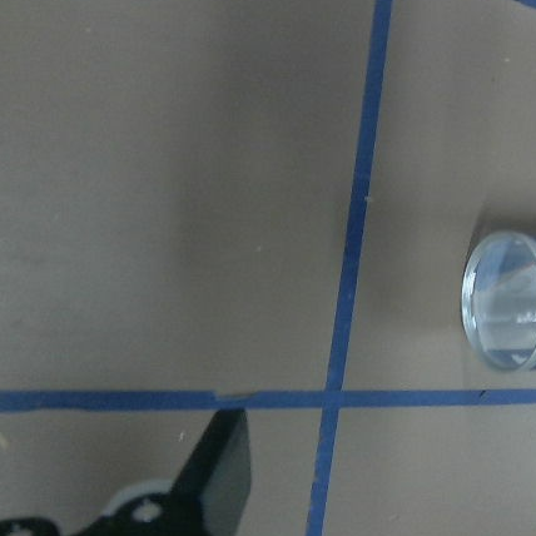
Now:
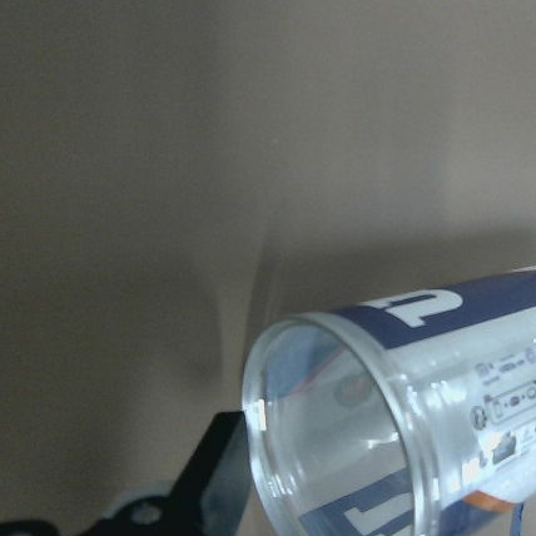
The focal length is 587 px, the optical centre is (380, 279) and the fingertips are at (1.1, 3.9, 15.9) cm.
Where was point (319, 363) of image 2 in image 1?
[506, 264]
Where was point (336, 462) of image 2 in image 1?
[509, 317]
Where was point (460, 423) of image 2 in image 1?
out of view
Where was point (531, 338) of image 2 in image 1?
out of view
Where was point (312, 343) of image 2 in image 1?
[505, 250]
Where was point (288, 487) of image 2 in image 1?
[478, 323]
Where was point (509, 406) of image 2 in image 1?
out of view
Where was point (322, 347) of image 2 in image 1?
[510, 254]
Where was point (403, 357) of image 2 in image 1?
out of view
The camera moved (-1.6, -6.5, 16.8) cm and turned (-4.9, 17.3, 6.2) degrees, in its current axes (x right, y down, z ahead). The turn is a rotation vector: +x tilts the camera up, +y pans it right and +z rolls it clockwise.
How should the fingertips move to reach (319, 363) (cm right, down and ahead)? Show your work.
In image 1: (506, 264)
Lens distortion: small
With the camera's turn undone = (506, 264) rotated by (4.9, -17.3, -6.2) degrees = (322, 210)
Shift in y = 210 − 363 = -153 px
Pixels from centre = 210 − 279 = -69 px
Depth = (focal length × move down − pixels from centre × move ahead) ÷ shift = (587 × (-6.5) − (-69) × 16.8) ÷ (-153) = (-3815.5 − (-1159.2)) ÷ (-153) = -2656.3 ÷ (-153) = 17.4 cm
Right of the camera = (x − centre x) × depth ÷ focal length = (319 − 380) × 17.4 ÷ 587 = -1.8 cm
Down from the camera = (y − centre y) × depth ÷ focal length = (363 − 279) × 17.4 ÷ 587 = 2.5 cm
Offset = (right, down, depth) − fingertips = (-1.8, 2.5, 17.4) − (1.1, 3.9, 15.9) = (-2.9, -1.4, 1.5) cm
Between the fingers? no
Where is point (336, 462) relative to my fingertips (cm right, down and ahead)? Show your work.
In image 1: (509, 317)
Lens distortion: small
With the camera's turn undone = (509, 317) rotated by (4.9, -17.3, -6.2) degrees = (330, 262)
Shift in y = 262 − 462 = -200 px
Pixels from centre = 262 − 279 = -17 px
Depth = (focal length × move down − pixels from centre × move ahead) ÷ shift = (587 × (-6.5) − (-17) × 16.8) ÷ (-200) = (-3815.5 − (-285.6)) ÷ (-200) = -3529.9 ÷ (-200) = 17.6 cm
Right of the camera = (x − centre x) × depth ÷ focal length = (336 − 380) × 17.6 ÷ 587 = -1.3 cm
Down from the camera = (y − centre y) × depth ÷ focal length = (462 − 279) × 17.6 ÷ 587 = 5.5 cm
Offset = (right, down, depth) − fingertips = (-1.3, 5.5, 17.6) − (1.1, 3.9, 15.9) = (-2.4, 1.6, 1.7) cm
Between the fingers? no
